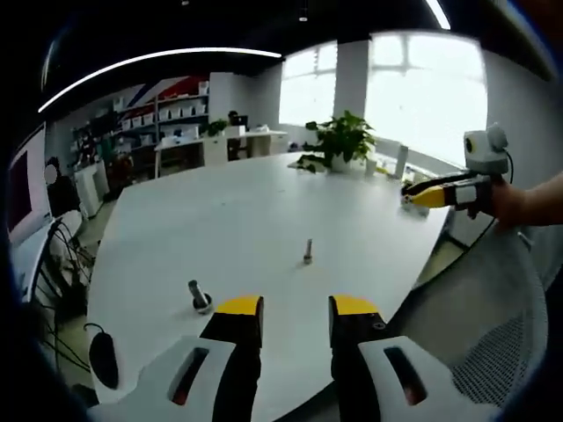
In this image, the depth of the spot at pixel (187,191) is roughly 721 mm.
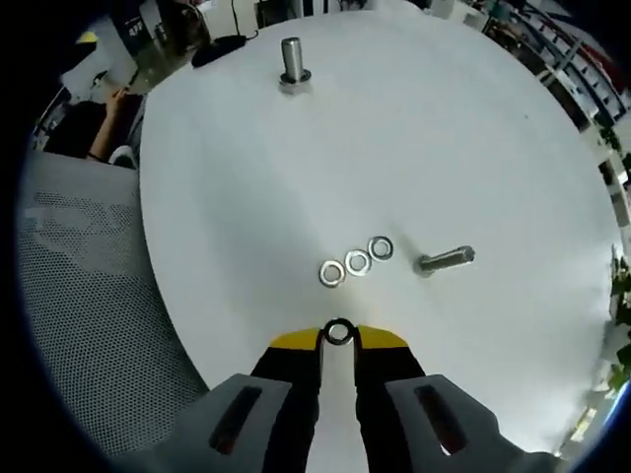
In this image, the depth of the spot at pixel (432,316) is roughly 139 mm.
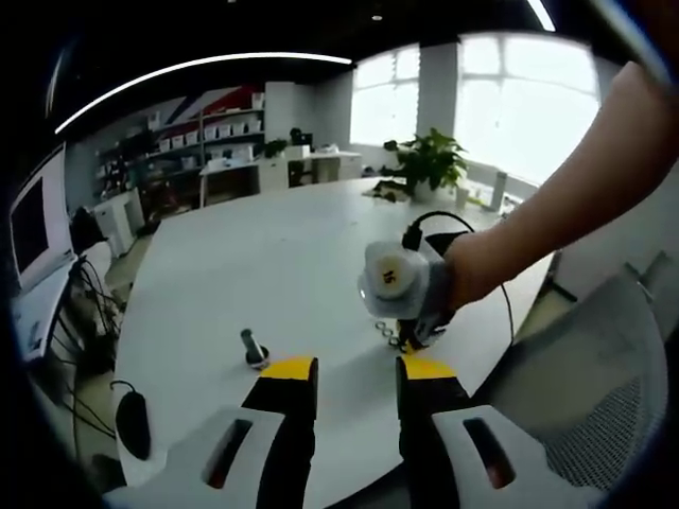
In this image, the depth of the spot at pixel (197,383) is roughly 234 mm.
